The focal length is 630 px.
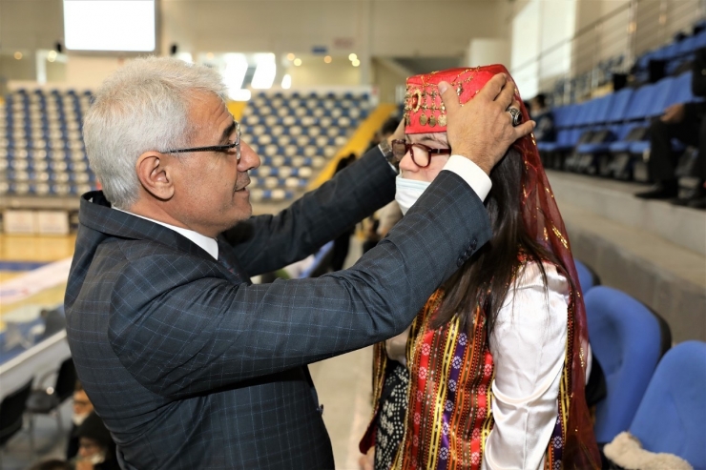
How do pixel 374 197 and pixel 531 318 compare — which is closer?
pixel 531 318

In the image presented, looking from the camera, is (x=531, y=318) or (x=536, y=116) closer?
(x=531, y=318)

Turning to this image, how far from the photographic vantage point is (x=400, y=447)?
124cm

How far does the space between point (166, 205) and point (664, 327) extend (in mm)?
1153

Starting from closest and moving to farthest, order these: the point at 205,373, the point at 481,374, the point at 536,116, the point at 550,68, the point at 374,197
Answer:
1. the point at 205,373
2. the point at 481,374
3. the point at 374,197
4. the point at 536,116
5. the point at 550,68

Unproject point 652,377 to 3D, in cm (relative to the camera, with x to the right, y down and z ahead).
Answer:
(69, 33, 147)

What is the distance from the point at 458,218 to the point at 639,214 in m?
3.15

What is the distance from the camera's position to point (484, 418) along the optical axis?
1.11 m

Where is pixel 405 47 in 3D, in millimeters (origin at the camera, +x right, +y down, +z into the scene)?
(1389, -4930, 16609)

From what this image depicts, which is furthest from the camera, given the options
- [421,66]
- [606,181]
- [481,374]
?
[421,66]

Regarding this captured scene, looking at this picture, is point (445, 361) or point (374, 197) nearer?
point (445, 361)

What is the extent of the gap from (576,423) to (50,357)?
18.3 feet

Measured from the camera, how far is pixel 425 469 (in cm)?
115

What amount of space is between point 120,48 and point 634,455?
405 inches

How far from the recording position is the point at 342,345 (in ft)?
2.92

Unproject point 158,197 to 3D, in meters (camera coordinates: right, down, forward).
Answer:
(-0.32, -0.06, 1.05)

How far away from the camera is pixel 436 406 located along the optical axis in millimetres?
1130

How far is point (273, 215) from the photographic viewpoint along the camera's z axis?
5.31 feet

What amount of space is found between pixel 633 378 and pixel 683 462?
37 centimetres

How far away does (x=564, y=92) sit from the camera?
9836mm

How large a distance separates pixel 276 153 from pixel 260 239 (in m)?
12.9

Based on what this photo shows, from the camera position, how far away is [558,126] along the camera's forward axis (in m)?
7.73

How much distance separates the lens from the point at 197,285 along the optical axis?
0.92 metres
